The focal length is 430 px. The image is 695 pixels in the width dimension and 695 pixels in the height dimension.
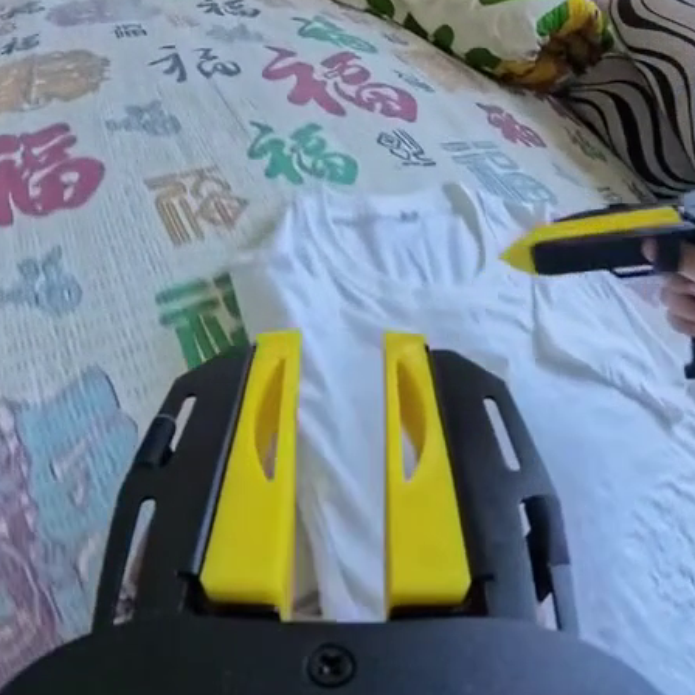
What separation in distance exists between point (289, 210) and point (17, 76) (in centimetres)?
34.8

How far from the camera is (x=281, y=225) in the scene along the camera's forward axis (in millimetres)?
293

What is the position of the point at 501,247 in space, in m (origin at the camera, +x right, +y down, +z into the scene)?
(0.138, -0.088, 0.368)

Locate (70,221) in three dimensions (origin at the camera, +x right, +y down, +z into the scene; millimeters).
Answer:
(-185, -82, 248)

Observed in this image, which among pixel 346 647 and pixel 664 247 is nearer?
pixel 346 647

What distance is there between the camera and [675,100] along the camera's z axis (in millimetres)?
515

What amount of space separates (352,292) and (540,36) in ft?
2.269

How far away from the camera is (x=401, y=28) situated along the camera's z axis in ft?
2.299

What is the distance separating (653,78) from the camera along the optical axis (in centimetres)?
54.4

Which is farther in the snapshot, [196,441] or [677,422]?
[677,422]

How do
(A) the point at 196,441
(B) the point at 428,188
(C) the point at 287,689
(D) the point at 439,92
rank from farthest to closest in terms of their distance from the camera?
(D) the point at 439,92 > (B) the point at 428,188 > (A) the point at 196,441 > (C) the point at 287,689

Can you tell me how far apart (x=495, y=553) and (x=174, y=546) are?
0.054 metres

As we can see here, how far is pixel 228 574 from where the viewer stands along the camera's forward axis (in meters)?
0.063

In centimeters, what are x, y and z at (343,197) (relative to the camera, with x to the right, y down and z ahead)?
(-0.3, -11.8, 33.1)

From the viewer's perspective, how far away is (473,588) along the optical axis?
6.3cm

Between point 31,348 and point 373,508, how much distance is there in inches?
7.89

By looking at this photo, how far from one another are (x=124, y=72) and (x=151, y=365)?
1.139 feet

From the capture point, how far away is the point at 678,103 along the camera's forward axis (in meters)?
0.512

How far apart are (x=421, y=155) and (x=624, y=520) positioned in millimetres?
369

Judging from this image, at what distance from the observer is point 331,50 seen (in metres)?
0.512

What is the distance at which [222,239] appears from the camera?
0.276 metres

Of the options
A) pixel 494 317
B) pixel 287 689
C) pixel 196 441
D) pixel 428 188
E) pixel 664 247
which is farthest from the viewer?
pixel 428 188

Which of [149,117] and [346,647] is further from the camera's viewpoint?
[149,117]
